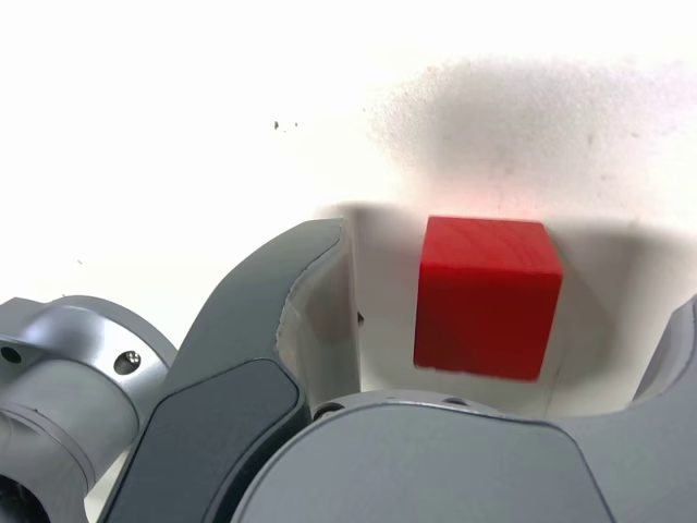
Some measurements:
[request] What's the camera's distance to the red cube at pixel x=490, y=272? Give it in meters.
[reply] I'd say 0.117 meters.
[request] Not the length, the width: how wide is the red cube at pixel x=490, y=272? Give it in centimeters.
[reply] Best guess: 3.8 centimeters.
